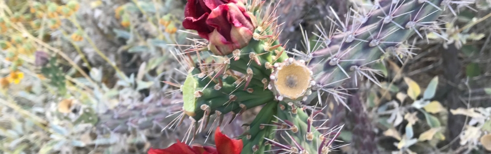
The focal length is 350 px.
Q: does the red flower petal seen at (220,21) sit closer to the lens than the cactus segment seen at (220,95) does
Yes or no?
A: yes
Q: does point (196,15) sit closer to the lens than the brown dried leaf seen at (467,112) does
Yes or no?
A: yes
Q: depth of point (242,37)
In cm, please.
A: Approximately 14.5 cm.
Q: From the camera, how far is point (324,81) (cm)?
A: 16.1 cm from the camera.
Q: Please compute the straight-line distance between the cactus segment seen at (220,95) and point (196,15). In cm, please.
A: The distance is about 4.0 cm.
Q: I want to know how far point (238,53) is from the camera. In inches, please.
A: Around 5.9 in.
